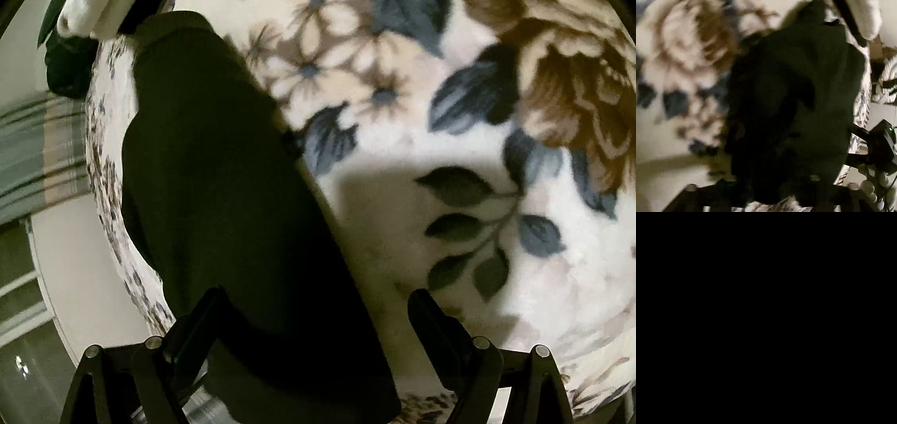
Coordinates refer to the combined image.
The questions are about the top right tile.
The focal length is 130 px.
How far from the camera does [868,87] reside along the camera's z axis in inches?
20.91

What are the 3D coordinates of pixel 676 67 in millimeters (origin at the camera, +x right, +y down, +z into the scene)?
(-71, -33, 85)

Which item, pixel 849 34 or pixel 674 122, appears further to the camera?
pixel 849 34

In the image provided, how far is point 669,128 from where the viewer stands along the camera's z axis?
0.289ft

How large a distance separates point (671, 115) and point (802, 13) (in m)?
0.205

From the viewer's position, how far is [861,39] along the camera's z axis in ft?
1.174

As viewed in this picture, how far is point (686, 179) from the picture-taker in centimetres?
10.1

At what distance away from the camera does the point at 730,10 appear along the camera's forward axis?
10.1cm

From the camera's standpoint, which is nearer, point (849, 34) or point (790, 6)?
point (790, 6)

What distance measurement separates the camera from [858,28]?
313 millimetres

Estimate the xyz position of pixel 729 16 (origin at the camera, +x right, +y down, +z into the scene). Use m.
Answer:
(-0.036, -0.087, 0.103)

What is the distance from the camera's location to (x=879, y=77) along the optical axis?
1.352 meters

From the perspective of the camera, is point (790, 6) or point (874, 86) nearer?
point (790, 6)

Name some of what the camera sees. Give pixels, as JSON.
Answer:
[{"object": "garment", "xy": [790, 90]}]

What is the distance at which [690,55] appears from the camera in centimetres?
9.0

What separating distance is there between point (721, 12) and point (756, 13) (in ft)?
0.133

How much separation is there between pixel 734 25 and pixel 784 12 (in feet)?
0.250
